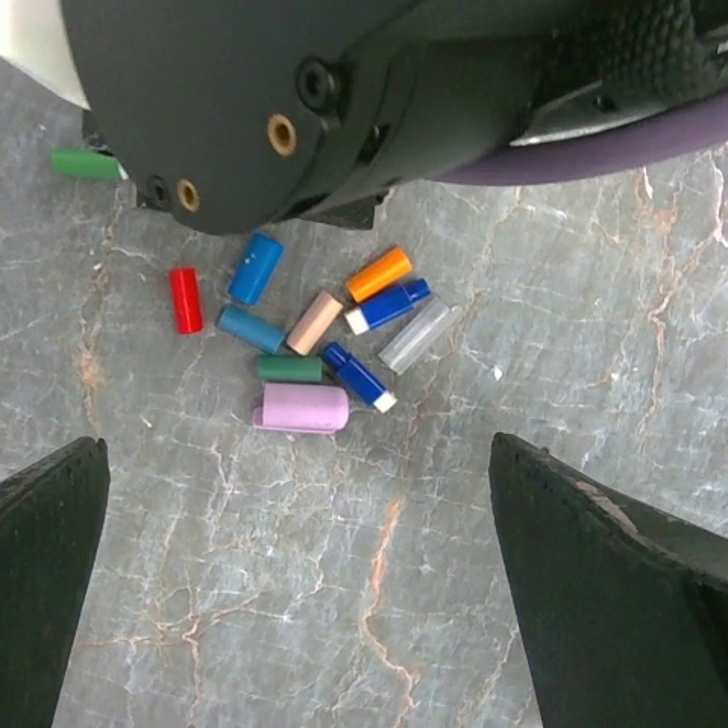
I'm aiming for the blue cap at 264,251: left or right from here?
left
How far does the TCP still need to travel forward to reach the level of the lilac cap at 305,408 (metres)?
0.097m
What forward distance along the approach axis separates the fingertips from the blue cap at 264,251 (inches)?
5.8in
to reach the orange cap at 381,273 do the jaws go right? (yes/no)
yes
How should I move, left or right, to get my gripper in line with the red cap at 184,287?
left
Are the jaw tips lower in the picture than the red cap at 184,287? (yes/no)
yes
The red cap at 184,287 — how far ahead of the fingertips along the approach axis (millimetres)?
140mm
